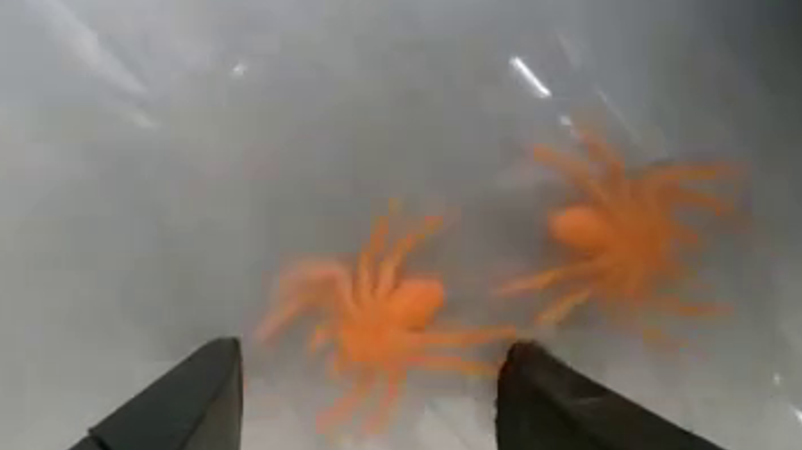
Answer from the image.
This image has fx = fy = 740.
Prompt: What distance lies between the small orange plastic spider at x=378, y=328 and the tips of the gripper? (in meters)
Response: 0.008 m.

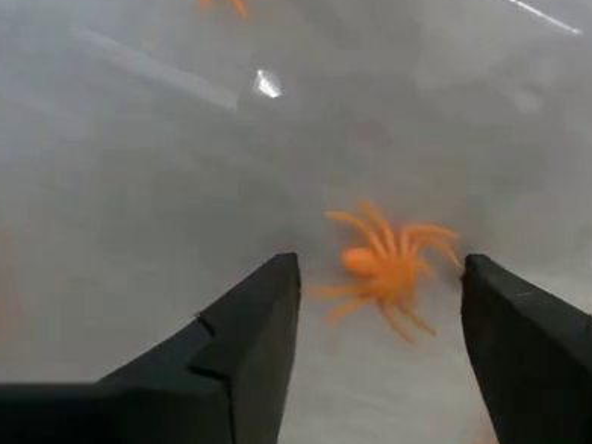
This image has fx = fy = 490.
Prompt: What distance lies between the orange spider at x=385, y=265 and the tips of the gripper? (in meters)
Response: 0.004 m.

